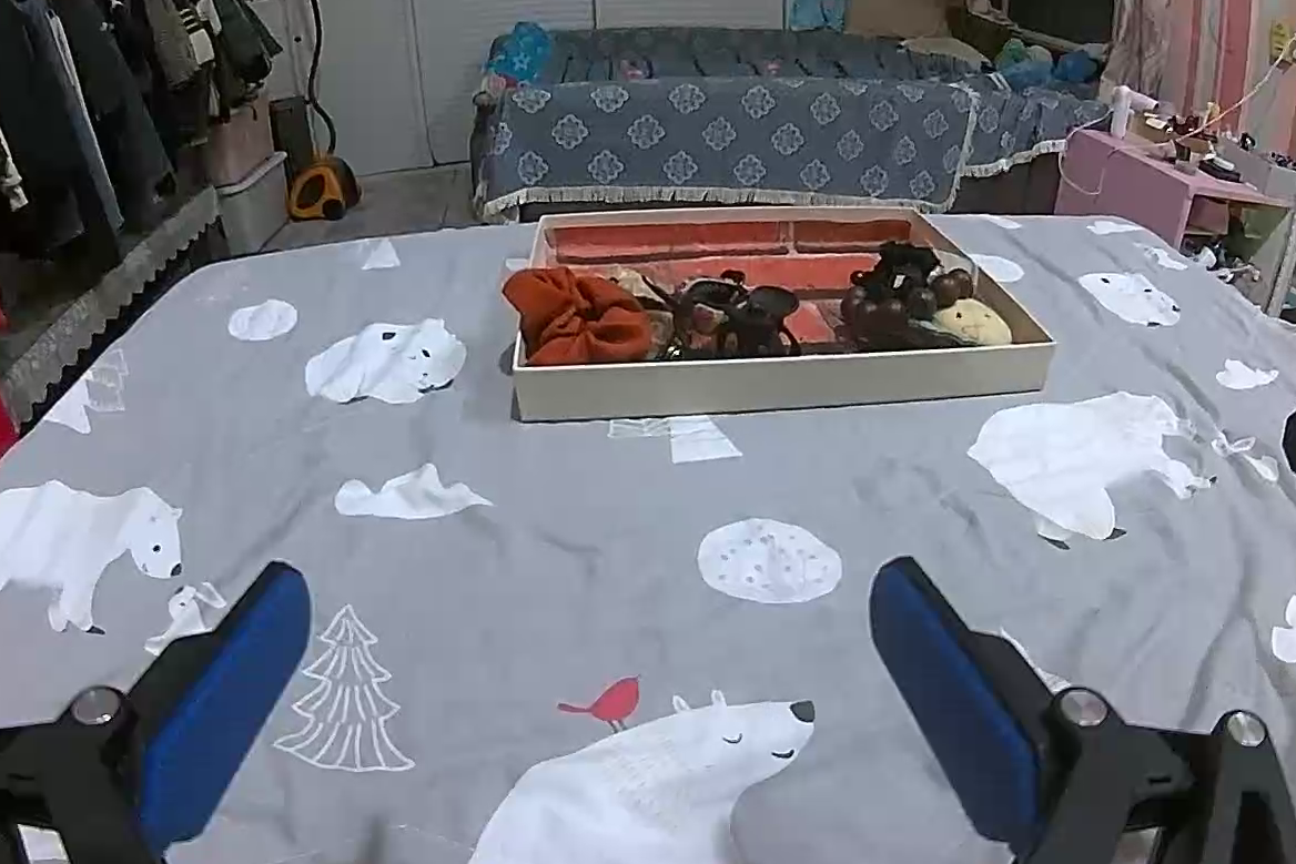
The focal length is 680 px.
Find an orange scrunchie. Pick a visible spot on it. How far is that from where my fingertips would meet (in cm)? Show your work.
Where the fingertips would meet: pixel (585, 541), depth ≈ 13.1 cm
Orange scrunchie: pixel (575, 318), depth ≈ 39.7 cm
Forward = object depth - fingertip depth = 39.7 - 13.1 = 26.6 cm
Right of the fingertips ≈ -0.6 cm
Down from the fingertips ≈ -6.0 cm
Distance = √(forward² + right² + down²) = √(26.6² + (-0.6)² + (-6.0)²) = 27.3 cm
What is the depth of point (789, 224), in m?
0.561
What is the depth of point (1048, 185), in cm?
168.4
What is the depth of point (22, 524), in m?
0.295
